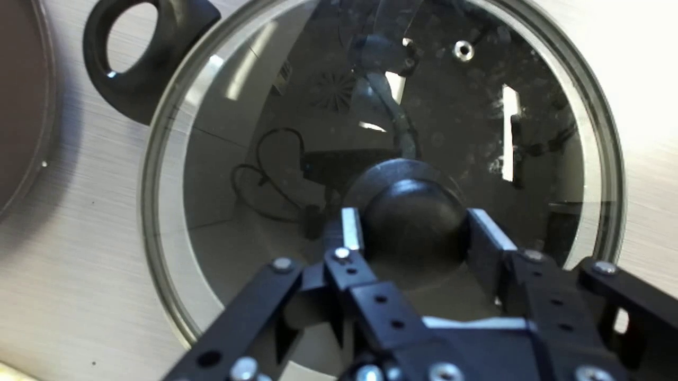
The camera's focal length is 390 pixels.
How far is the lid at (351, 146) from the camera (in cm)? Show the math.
Actual size ~ 24.4 cm
Opposite edges: (142, 186), (603, 98)
Apparent size = sqrt((603 - 142)**2 + (186 - 98)**2) = 469 px
Depth = focal length * actual size / apparent size = 390 * 24.4 / 469 = 20.3 cm
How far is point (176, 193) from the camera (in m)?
0.205
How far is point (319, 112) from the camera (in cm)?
20.5
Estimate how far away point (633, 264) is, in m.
0.363
